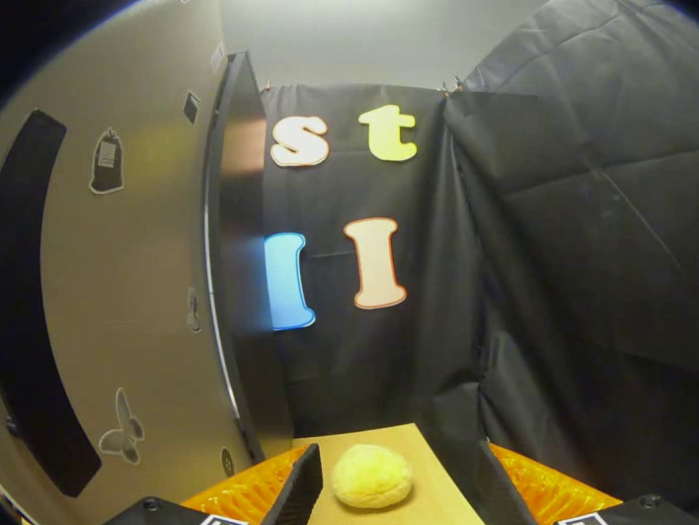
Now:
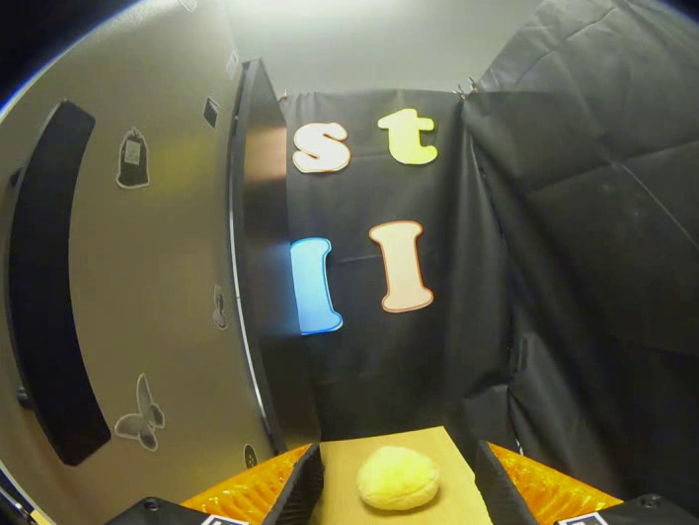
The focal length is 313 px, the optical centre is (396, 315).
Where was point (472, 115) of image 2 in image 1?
[454, 113]
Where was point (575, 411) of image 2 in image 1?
[545, 411]
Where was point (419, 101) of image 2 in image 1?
[402, 97]
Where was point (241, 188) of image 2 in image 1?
[217, 184]
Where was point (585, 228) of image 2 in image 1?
[562, 233]
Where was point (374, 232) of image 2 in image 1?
[349, 229]
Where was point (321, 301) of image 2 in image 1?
[294, 296]
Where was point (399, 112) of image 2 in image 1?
[381, 108]
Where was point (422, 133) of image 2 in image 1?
[402, 130]
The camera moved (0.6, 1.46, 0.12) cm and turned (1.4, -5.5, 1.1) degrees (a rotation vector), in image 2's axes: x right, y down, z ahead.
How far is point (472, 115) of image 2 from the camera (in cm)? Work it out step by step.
In image 1: (454, 113)
Lens distortion: too large to triangulate
Depth by eye ≈ 93.3 cm
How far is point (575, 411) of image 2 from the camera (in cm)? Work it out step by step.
In image 1: (545, 411)
Lens distortion: too large to triangulate
Depth by eye ≈ 70.4 cm
